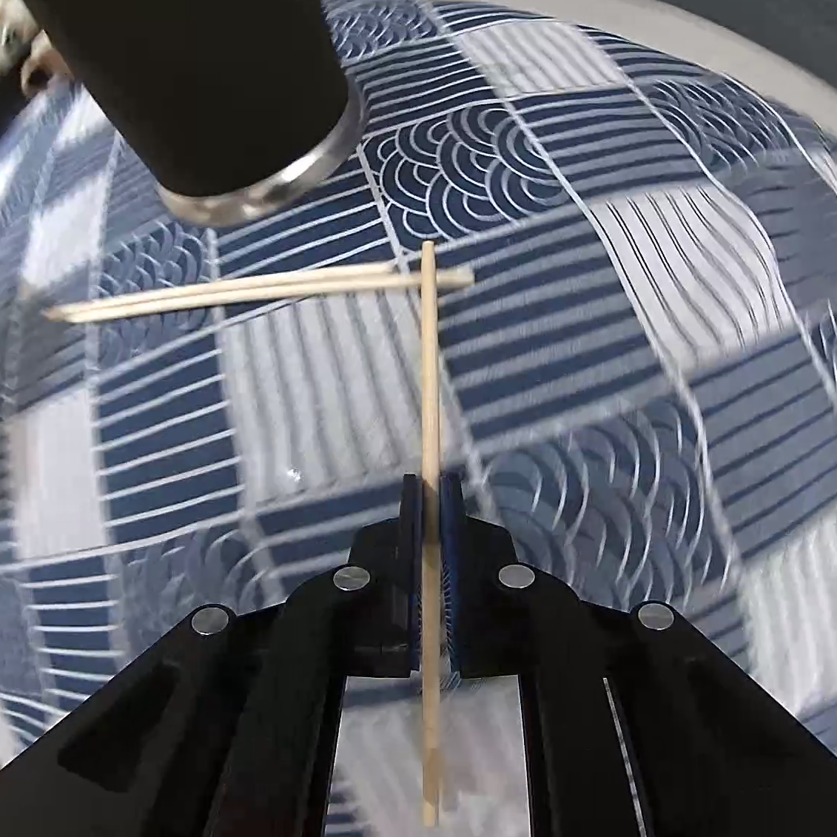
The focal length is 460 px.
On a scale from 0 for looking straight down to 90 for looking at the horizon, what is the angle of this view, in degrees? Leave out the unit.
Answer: 15
